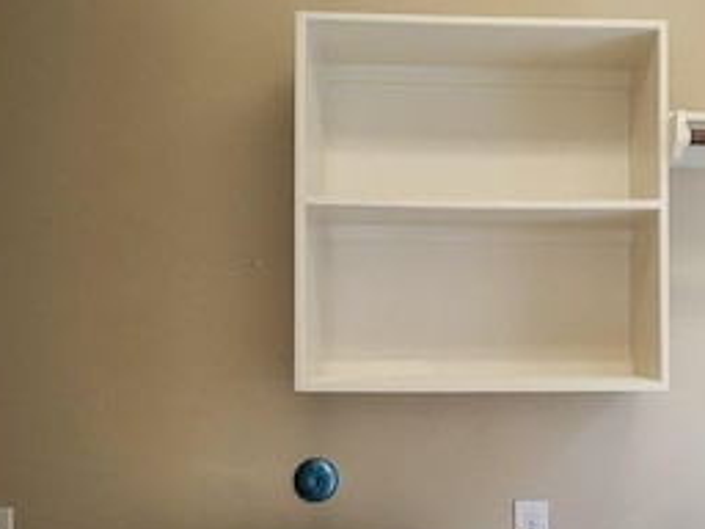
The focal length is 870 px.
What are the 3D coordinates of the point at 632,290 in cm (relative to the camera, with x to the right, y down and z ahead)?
(61, 6, 180)

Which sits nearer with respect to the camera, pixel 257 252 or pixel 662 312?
pixel 662 312

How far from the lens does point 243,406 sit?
6.16 ft

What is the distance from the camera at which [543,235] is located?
1.84m

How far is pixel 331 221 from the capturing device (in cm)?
184

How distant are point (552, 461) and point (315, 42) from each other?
987 mm

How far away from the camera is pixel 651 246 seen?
1636 millimetres

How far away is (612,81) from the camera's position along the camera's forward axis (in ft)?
6.03

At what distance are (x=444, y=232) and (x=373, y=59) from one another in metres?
0.39

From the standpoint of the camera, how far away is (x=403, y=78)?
6.17ft

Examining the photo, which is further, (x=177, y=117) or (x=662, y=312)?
(x=177, y=117)

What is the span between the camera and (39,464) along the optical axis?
1914 mm

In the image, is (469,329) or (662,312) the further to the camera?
(469,329)

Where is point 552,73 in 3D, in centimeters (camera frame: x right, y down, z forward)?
(43, -41, 185)

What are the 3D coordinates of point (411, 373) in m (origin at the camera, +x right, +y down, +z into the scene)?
(0.13, 0.23, 1.79)

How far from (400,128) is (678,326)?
2.43 feet

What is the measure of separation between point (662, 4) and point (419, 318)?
2.88 feet

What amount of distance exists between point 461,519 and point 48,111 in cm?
123

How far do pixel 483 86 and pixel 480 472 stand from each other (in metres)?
0.83

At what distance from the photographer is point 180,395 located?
1897mm

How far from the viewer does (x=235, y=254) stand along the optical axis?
1.91 metres
